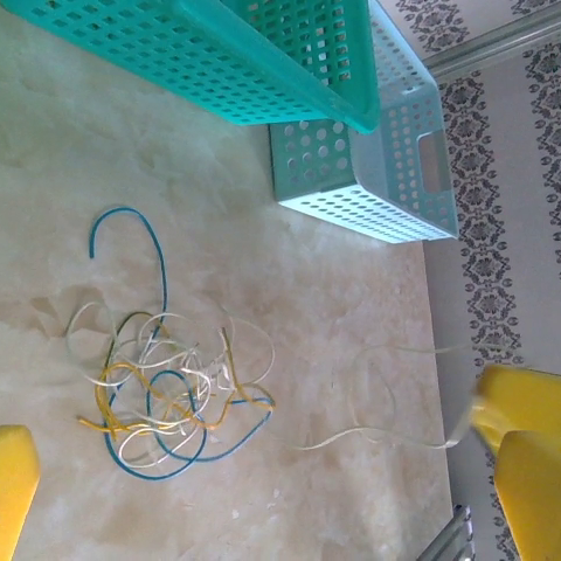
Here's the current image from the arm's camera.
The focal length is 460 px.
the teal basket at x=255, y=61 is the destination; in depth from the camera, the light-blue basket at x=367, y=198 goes closer
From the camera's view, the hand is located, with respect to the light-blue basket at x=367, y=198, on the left.
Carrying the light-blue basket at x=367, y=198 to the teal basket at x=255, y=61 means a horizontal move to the left in the frame.
